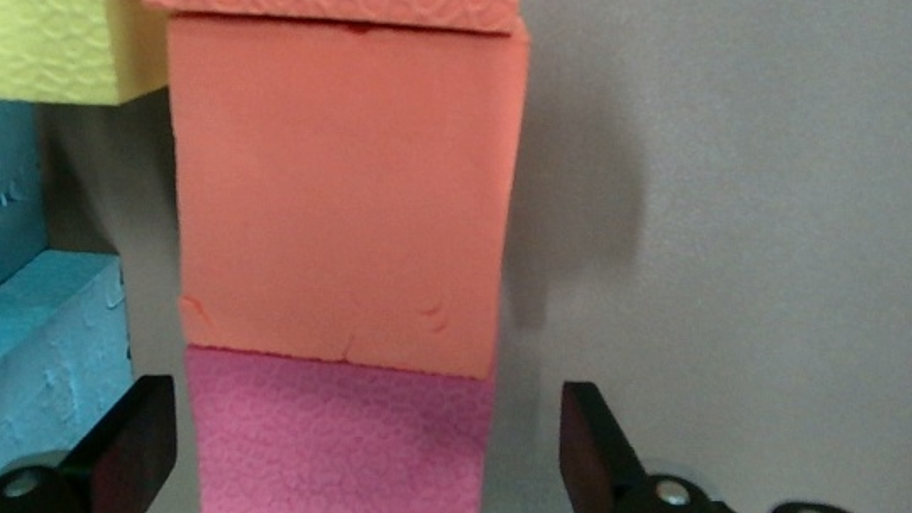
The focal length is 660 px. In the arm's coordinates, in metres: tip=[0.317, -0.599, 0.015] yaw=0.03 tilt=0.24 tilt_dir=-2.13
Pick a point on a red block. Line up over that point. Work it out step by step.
Red block: at (347, 464)
Spot straight below the gripper: (370, 414)
Gap right in the picture ~ 0.003 m
Gap up in the picture ~ 0.015 m, after correcting for the viewing angle (in raw pixels, the point is below the landing spot)
Picture right, in the arm's axes = (cos(yaw), sin(yaw)) = (cos(0.03), sin(0.03)) = (1.000, 0.030)
Picture up, in the arm's axes = (-sin(yaw), cos(yaw)) = (-0.030, 1.000)
Move = gap right * picture right + gap up * picture up = 0.003 * (1.000, 0.030) + 0.015 * (-0.030, 1.000) = (0.003, 0.015) m
Target = tip + move = (0.317, -0.599) + (0.003, 0.015) = (0.320, -0.584) m
Distance to move = sqrt(0.003**2 + 0.015**2) = 0.015 m
Lined up to begin with (within 0.02 m)? 0.015 < 0.02, so yes
